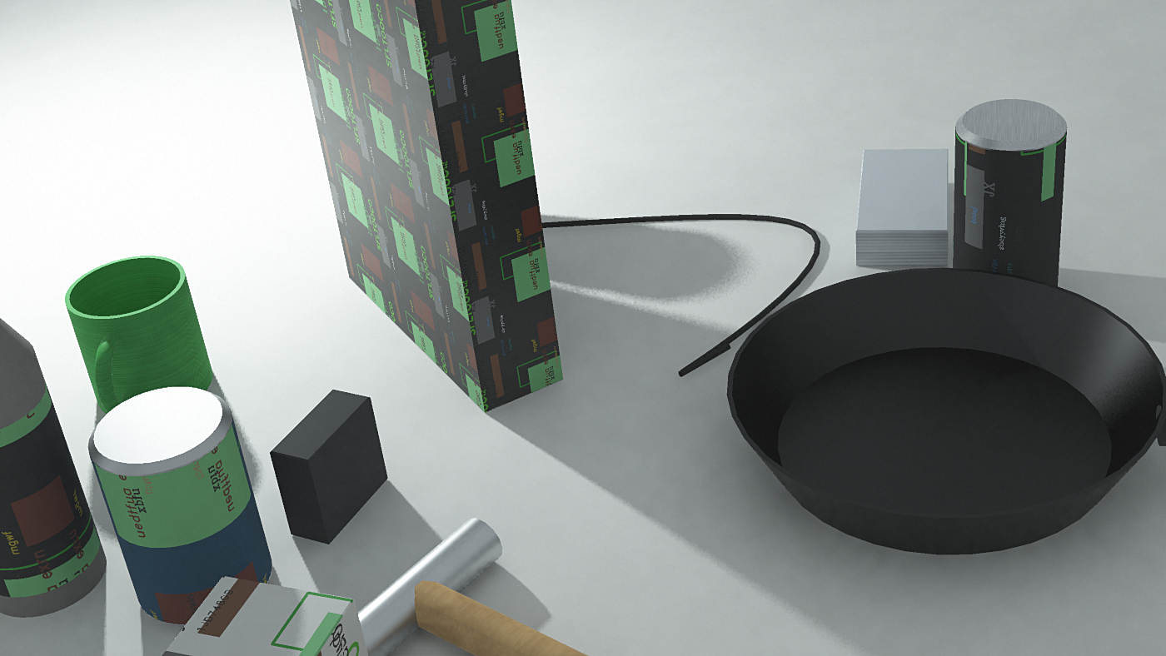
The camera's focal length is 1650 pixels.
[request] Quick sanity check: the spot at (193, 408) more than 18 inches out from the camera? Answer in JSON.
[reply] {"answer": true}
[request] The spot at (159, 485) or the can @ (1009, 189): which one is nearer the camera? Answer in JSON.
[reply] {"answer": "spot at (159, 485)"}
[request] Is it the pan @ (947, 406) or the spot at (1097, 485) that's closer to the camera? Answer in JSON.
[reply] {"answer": "spot at (1097, 485)"}
